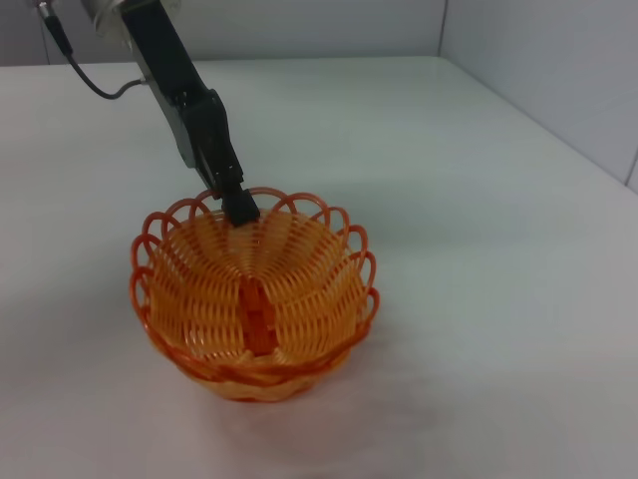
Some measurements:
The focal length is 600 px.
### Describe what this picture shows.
A dark gripper finger reaches over the rim of a round orange woven basket with a red-orange object inside, on a plain white surface with pale walls around it.

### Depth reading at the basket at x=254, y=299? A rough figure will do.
It's 345mm away.

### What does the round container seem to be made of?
Woven plastic or wicker-like strands

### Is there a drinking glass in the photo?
No, there is no drinking glass in view.

